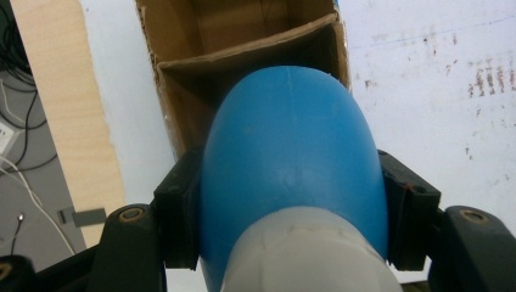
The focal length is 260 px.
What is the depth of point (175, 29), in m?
0.19
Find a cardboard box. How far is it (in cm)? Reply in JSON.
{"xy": [216, 39], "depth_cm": 29.3}
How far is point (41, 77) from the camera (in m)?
0.33
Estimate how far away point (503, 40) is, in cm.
28.9
